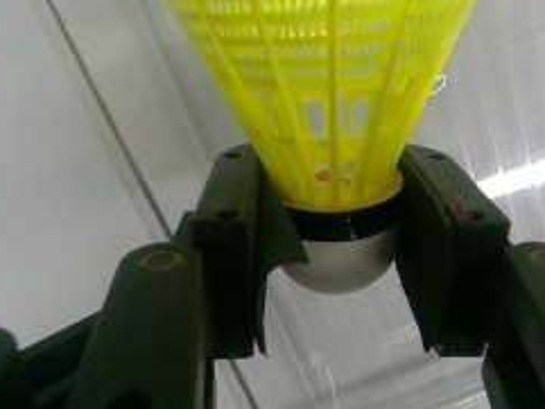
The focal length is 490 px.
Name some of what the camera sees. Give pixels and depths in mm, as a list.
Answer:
- yellow shuttlecock (331, 71): 75 mm

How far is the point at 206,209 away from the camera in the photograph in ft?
0.28

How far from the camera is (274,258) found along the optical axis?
97 mm

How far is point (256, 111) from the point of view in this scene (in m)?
0.09

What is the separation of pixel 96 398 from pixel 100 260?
12.1 centimetres

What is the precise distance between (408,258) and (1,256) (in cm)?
13.3

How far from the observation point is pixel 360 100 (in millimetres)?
79

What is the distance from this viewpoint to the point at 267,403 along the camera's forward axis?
0.18 metres

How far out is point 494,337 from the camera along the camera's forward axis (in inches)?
3.16

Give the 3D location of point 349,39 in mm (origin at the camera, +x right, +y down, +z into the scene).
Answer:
(11, -24, 72)

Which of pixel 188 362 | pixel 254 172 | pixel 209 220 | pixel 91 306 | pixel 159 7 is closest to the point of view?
pixel 188 362

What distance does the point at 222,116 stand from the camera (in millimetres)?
157

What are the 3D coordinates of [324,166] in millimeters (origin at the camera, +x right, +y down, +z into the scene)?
(9, -7, 88)

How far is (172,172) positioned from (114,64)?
37mm

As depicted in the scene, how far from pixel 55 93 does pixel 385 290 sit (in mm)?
126

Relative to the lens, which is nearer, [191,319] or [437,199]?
[191,319]

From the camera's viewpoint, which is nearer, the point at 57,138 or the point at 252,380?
the point at 57,138

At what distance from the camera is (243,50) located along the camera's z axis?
76 millimetres
